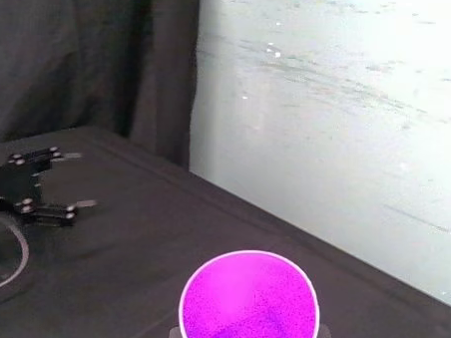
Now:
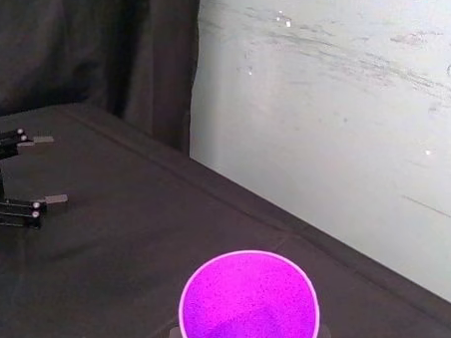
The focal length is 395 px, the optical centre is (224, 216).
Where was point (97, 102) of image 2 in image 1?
[106, 125]
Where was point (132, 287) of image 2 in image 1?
[146, 280]
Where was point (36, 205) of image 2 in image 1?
[70, 209]
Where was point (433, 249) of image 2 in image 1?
[412, 252]
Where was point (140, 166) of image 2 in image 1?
[148, 180]
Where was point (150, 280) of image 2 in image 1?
[161, 275]
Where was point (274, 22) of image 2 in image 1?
[266, 53]
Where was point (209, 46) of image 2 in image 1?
[206, 73]
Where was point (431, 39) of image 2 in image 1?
[400, 67]
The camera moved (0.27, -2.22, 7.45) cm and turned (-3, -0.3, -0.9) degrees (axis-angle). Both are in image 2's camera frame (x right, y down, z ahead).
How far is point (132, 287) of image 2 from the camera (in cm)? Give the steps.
In image 1: (146, 280)
Lens distortion: small
Corrected for the turn = (146, 280) rotated by (3, 0.3, 0.9) degrees = (148, 258)
Parallax in y = 258 - 287 = -29 px
Pixels from centre = 258 - 216 = 42 px
Depth = (focal length * move down - pixels from centre * move ahead) / parallax = (395 * (-2.22) - 42 * 7.45) / (-29) = (-876.9 - 312.9) / (-29) = -1189.8 / (-29) = 41.0 cm
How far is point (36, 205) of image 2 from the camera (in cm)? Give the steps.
In image 1: (70, 209)
Lens distortion: small
Corrected for the turn = (70, 209) rotated by (3, 0.3, 0.9) degrees = (72, 186)
Parallax in x = 72 - 36 = 36 px
Pixels from centre = 72 - 224 = -152 px
Depth = (focal length * move right - pixels from centre * move ahead) / parallax = (395 * 0.27 - (-152) * 7.45) / 36 = (106.65 - (-1132.4)) / 36 = 1239.05 / 36 = 34.4 cm
